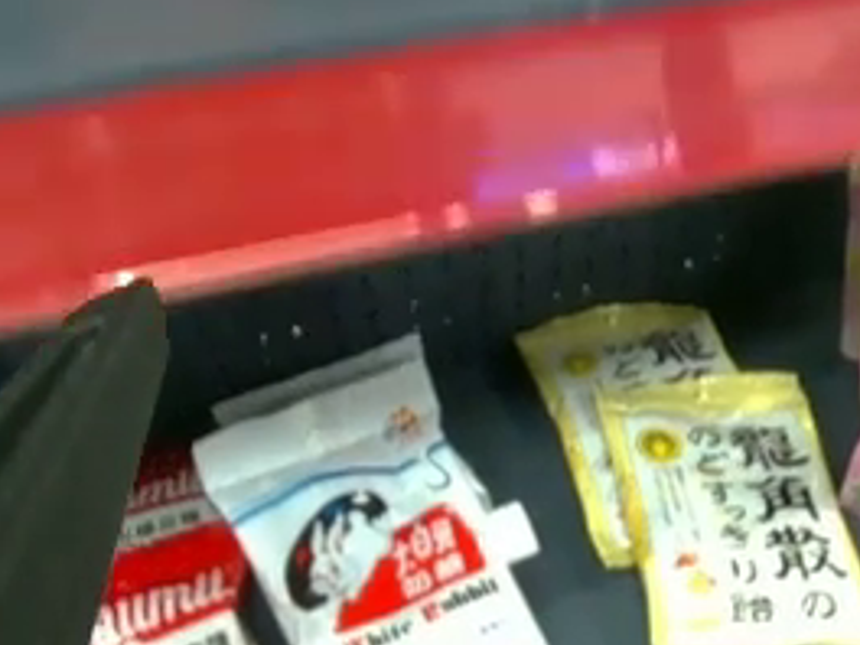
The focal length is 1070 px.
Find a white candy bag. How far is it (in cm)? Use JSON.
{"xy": [333, 477], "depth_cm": 58.9}
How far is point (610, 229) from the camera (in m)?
0.68
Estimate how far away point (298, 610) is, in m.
0.55
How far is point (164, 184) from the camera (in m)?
0.21
